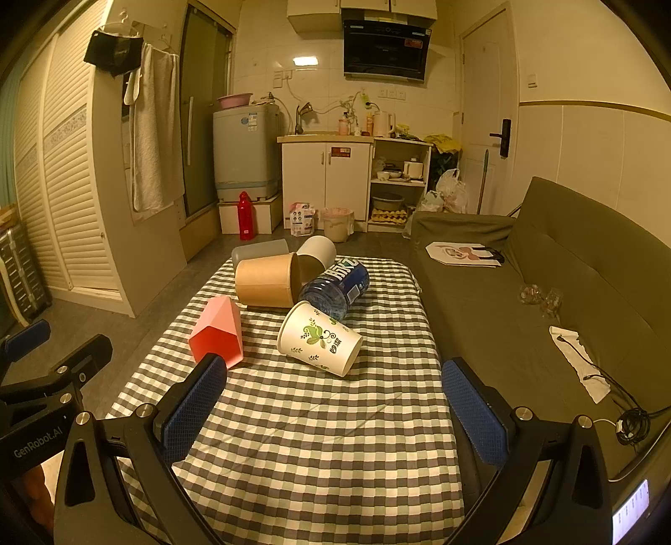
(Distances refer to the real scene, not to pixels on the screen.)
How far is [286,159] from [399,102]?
46.03 inches

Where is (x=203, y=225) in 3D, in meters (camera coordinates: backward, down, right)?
(-1.806, -0.439, -1.036)

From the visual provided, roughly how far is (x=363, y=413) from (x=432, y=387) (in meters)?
0.090

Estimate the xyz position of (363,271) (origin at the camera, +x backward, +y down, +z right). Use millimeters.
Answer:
(-404, -16, 44)

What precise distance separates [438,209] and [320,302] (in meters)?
1.897

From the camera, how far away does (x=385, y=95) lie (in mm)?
1865

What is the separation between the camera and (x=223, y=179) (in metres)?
1.860

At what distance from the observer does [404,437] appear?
8.51 inches

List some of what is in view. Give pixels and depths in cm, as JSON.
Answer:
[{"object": "paper cup", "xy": [320, 338], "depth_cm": 27.1}]

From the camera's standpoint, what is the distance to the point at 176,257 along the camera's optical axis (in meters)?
1.460

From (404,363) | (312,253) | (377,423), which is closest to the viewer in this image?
(377,423)

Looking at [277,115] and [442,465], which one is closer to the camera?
[442,465]

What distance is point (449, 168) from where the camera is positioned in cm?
191.9

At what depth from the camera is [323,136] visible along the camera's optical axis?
5.821 ft

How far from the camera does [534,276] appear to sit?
0.835 m

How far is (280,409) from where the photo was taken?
0.246 metres

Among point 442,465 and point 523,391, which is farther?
point 523,391

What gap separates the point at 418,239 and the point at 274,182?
1.366 metres
